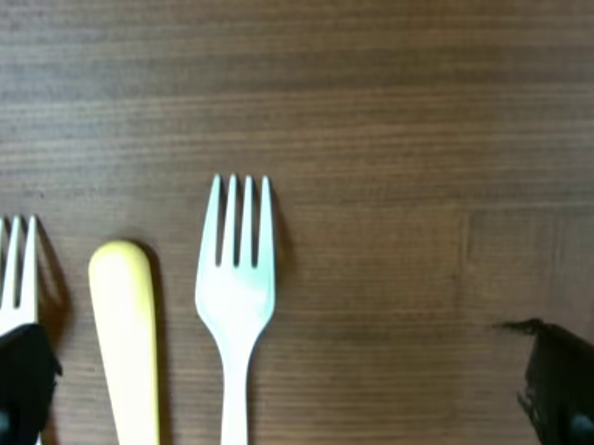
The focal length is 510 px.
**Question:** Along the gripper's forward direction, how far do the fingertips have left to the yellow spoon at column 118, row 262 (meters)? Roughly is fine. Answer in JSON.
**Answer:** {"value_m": 0.08}

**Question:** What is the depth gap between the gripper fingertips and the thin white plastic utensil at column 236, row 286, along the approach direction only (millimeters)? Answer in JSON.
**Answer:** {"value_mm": 73}

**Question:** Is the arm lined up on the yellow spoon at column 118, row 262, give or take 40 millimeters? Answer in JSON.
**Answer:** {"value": false}

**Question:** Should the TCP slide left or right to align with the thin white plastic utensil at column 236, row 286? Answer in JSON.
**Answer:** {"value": "left"}

